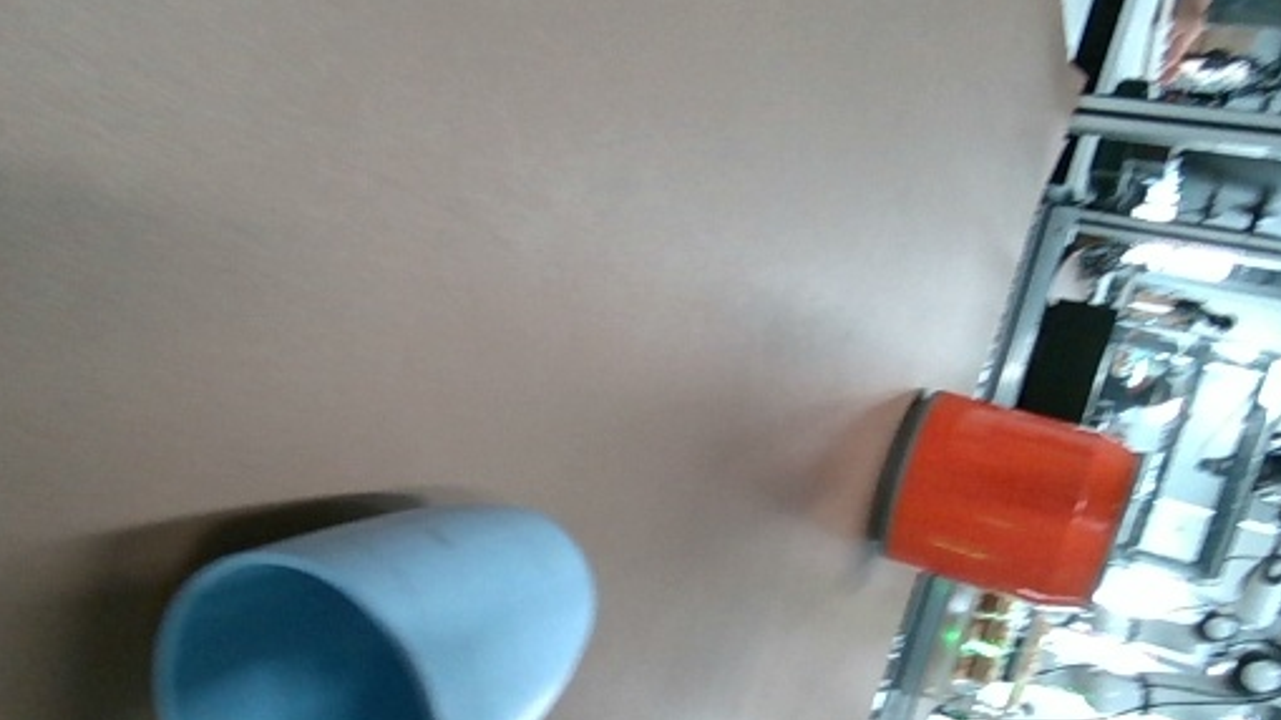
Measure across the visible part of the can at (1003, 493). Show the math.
True size ≈ 17.1 cm
Edge pixels: (973, 584), (1030, 415)
Size in the image = sqrt((1030 - 973)^2 + (584 - 415)^2) = 178 px
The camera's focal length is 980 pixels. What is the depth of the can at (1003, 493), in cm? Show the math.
Distance from the camera = focal length * true size / size in the image = 980 * 17.1 / 178 = 94.1 cm
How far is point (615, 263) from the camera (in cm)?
36.1
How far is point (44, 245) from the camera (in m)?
0.17
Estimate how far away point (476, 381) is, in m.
0.31
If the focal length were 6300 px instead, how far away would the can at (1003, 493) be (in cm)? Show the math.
Distance from the camera = focal length * true size / size in the image = 6300 * 17.1 / 178 = 605.2 cm
